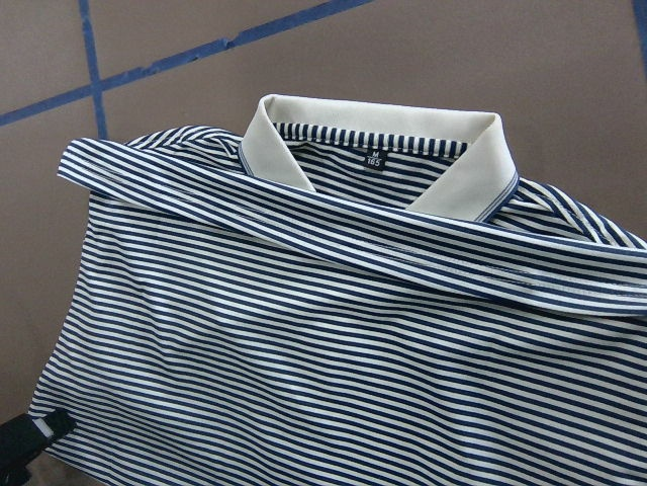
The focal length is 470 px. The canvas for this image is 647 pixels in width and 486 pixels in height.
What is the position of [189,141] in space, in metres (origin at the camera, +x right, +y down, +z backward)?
(-0.091, -0.067, -0.314)

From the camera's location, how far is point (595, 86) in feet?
0.918

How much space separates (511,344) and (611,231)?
0.258 ft

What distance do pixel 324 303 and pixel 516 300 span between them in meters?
0.104

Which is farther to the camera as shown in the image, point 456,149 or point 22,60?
point 22,60

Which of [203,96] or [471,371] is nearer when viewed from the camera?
[471,371]

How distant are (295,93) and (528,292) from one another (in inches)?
8.10

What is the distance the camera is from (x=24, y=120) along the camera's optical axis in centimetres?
41.3

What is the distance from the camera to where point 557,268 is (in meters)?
0.236

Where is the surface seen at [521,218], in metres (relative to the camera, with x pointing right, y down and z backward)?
(0.108, -0.013, -0.257)

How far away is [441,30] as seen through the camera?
1.007 ft

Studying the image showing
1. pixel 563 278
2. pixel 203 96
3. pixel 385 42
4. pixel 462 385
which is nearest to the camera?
pixel 563 278

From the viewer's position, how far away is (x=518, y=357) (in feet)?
0.805

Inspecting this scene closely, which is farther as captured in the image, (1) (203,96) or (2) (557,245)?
(1) (203,96)

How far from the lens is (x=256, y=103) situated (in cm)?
34.2

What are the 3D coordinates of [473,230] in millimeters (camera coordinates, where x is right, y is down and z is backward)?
(77, -6, -243)

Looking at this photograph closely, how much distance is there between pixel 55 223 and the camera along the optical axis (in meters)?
0.403

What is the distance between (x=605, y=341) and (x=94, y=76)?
41.1 cm

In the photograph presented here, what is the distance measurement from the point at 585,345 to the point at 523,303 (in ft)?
0.121

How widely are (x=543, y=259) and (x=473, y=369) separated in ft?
0.227

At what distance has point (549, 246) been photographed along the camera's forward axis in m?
0.236

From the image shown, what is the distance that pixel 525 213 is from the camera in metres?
0.256

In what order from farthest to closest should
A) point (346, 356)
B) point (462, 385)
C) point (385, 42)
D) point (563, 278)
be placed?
point (385, 42), point (346, 356), point (462, 385), point (563, 278)
